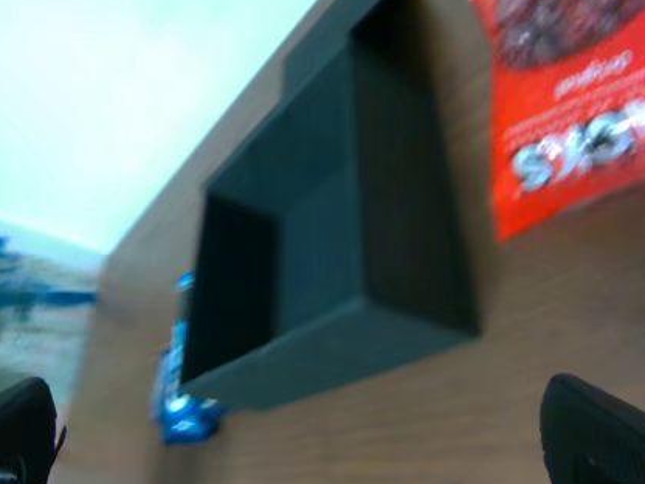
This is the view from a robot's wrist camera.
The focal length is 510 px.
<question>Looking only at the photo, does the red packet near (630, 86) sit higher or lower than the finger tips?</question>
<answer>higher</answer>
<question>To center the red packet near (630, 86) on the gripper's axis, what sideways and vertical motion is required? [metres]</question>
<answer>right: 0.140 metres, up: 0.041 metres</answer>
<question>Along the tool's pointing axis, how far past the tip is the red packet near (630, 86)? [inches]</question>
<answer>about 5.6 inches</answer>
